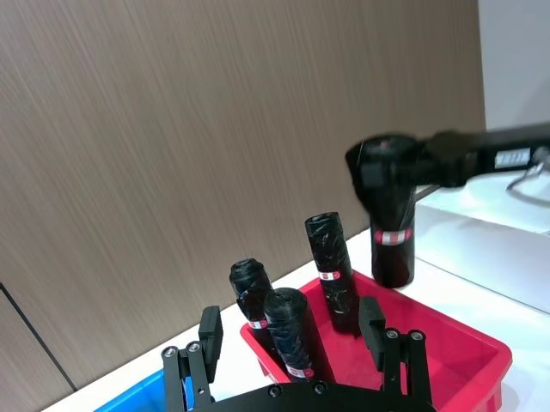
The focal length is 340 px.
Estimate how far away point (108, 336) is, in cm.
51.8
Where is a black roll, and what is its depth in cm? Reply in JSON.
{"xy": [293, 328], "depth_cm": 29.0}
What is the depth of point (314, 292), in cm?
47.3
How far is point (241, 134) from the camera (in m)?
0.558
